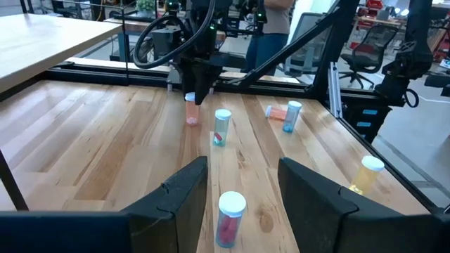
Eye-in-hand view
> If the pink bottle at pixel <193, 109> slides right in the image, does the sideways gap between it and the yellow bottle at pixel <373, 166> get smaller?
Yes
> From the camera's view, does the yellow bottle at pixel <373, 166> add to the count of things on the gripper's left side?
No
> If this photo were flipped upside down, would the pink bottle at pixel <193, 109> appear above the yellow bottle at pixel <373, 166>?
No
> Scanning the photo bottom row first and moving up, which gets encountered earlier, the yellow bottle at pixel <373, 166> or the pink bottle at pixel <193, 109>?
The yellow bottle
